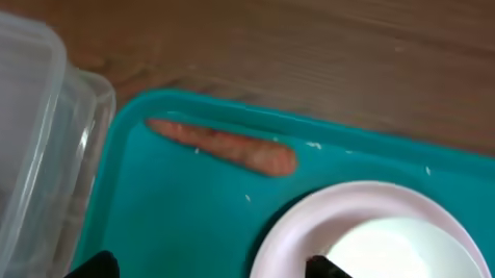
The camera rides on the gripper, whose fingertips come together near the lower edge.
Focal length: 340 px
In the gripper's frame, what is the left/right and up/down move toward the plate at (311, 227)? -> 77 mm right and 97 mm down.
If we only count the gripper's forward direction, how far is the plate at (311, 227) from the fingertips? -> Around 139 mm.
